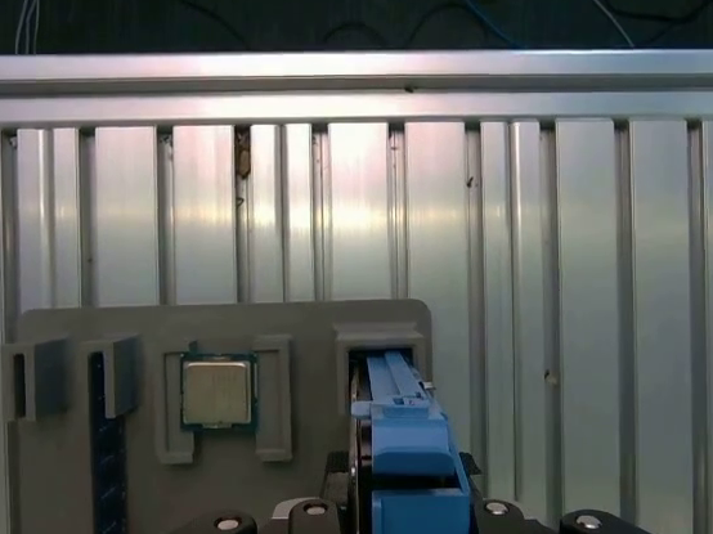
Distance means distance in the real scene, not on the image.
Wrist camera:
distance from pixel (142, 362) to pixel (611, 434) = 0.244m.
distance from pixel (641, 373) to pixel (67, 493) = 0.302m.
distance from pixel (34, 242) to pixel (90, 345) = 0.073m.
measured depth of pixel (90, 345) = 0.232m.
pixel (34, 242) camera depth = 0.263m.
estimated depth of pixel (142, 362) = 0.251m.
pixel (67, 493) camera distance = 0.252m.
